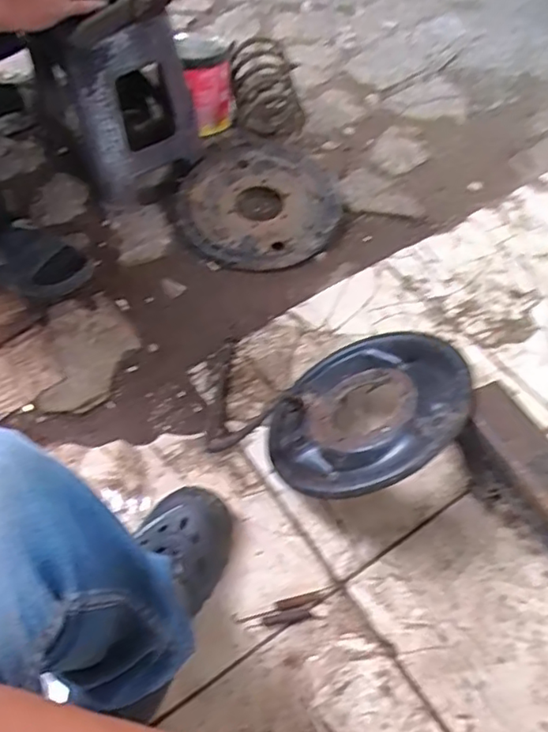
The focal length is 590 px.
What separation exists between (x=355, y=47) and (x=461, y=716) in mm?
1437

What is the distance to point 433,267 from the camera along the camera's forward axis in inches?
40.13

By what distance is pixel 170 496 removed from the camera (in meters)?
0.738

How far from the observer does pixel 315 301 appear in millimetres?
983

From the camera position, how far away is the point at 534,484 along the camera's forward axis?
1.992ft

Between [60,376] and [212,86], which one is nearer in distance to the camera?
[60,376]

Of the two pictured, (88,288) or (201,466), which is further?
(88,288)

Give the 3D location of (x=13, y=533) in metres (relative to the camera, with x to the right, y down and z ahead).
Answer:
(-0.134, 0.086, 0.301)

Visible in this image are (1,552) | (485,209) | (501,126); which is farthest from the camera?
(501,126)

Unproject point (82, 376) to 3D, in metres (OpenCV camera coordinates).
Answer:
(-0.286, 0.016, 0.874)

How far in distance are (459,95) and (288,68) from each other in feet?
1.275

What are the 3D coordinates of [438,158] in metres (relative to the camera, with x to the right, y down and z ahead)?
(0.329, -0.414, 1.171)

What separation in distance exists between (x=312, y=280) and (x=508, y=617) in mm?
582

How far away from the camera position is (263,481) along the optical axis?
2.613 feet

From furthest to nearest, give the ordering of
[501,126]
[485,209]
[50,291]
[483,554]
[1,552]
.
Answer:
[501,126] > [485,209] > [50,291] > [483,554] > [1,552]

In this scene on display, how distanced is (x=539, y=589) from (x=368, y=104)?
1.038 meters

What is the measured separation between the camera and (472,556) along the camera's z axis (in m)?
0.724

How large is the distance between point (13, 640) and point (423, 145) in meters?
1.154

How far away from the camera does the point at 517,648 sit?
26.01 inches

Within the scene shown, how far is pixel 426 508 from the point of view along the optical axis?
760 millimetres

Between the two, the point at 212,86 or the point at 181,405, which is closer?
the point at 181,405

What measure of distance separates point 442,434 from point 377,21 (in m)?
1.290

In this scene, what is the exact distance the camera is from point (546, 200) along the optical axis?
109.8 cm
